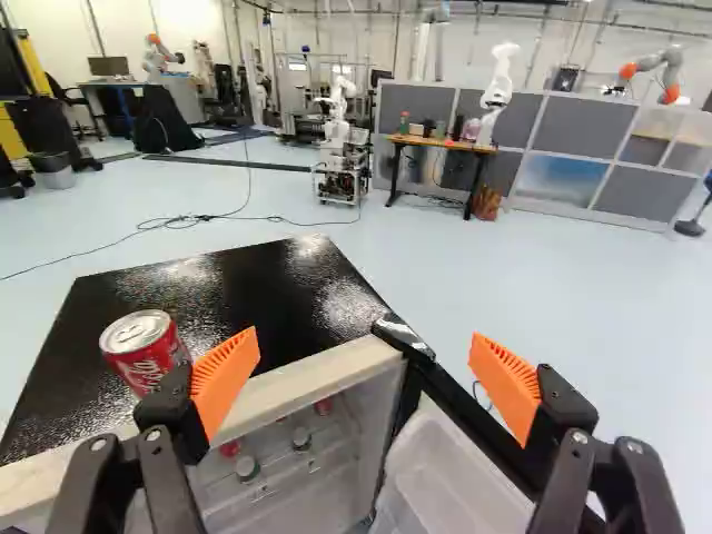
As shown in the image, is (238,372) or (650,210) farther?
(650,210)

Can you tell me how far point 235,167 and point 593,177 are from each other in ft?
15.06

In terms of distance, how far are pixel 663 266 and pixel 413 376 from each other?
332.6 cm

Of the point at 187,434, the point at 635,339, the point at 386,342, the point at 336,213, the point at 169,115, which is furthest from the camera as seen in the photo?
the point at 169,115

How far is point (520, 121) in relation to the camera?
280.6 centimetres

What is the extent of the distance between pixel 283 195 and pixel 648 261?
376.1 cm

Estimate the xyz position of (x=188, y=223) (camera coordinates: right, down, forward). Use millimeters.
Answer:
(-1586, -519, 2385)

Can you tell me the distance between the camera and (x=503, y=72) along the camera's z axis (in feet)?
6.59

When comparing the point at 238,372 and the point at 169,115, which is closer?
the point at 238,372

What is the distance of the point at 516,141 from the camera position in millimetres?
2905

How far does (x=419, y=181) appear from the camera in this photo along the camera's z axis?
349.3 centimetres

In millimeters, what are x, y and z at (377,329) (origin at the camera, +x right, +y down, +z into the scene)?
(19, 73, 391)

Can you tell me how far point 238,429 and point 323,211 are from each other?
2.70 metres

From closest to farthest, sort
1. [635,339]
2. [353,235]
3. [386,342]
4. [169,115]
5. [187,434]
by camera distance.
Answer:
[187,434] → [386,342] → [635,339] → [353,235] → [169,115]

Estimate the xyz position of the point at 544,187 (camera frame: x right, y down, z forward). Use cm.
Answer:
(208.9, -108.1, 304.8)

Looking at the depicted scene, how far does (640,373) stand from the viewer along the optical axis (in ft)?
4.45

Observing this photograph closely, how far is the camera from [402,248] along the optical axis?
2.29 m

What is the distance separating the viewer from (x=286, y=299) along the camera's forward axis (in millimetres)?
479

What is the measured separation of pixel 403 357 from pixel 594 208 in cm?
380.5

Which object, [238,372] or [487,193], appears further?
[487,193]

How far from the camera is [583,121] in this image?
2.63 m

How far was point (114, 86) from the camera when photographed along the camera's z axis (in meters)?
4.32

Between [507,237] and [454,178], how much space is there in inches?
45.59
